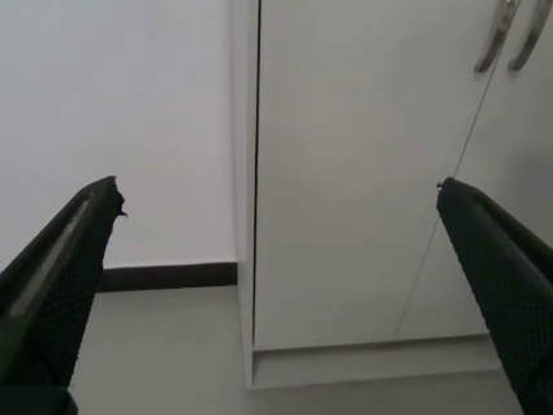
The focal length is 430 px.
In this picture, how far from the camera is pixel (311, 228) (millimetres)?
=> 501 millimetres
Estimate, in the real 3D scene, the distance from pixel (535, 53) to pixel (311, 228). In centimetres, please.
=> 28.1 centimetres
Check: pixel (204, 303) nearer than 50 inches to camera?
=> yes
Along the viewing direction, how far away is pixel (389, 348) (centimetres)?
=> 78.8 centimetres
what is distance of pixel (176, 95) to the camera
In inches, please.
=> 25.0 inches
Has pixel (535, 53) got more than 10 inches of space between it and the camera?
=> yes
